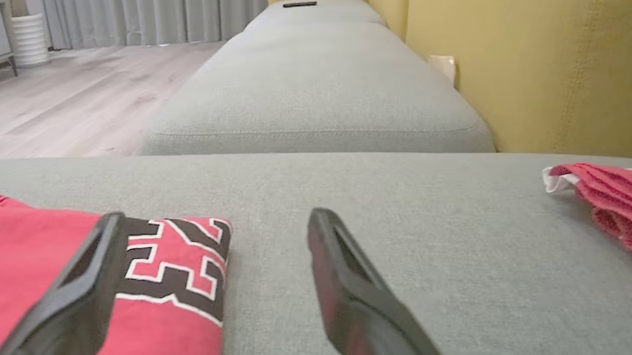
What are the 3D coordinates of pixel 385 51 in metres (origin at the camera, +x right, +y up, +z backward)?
(0.148, 0.281, -1.060)

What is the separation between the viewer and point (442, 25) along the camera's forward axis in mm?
1142

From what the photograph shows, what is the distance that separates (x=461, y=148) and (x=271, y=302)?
0.503 m

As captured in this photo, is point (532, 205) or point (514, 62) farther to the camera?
point (514, 62)

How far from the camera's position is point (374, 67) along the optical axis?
89.9 centimetres

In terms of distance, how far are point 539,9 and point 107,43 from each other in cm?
391.1

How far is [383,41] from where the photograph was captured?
1.184 metres

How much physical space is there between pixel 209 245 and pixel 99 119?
5.996ft

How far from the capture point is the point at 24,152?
1465 millimetres

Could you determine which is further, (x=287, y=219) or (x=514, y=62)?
(x=514, y=62)

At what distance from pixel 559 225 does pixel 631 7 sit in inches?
13.19

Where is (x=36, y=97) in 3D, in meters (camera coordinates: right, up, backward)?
(-1.514, 0.449, -2.191)

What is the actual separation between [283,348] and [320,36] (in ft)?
3.628

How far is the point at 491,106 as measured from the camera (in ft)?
2.598

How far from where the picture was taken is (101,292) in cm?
7.9

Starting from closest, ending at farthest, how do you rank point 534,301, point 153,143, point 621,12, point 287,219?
point 534,301 → point 287,219 → point 621,12 → point 153,143

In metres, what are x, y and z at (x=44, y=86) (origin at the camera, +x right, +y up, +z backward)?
(-1.619, 0.561, -2.426)

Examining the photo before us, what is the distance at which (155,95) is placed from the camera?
216.1cm

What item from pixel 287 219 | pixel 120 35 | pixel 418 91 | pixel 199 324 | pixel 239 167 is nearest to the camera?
pixel 199 324

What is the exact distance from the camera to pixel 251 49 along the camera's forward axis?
111.7 cm

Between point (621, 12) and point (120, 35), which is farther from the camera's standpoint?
point (120, 35)

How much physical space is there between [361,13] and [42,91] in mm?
1791

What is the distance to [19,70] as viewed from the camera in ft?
9.663
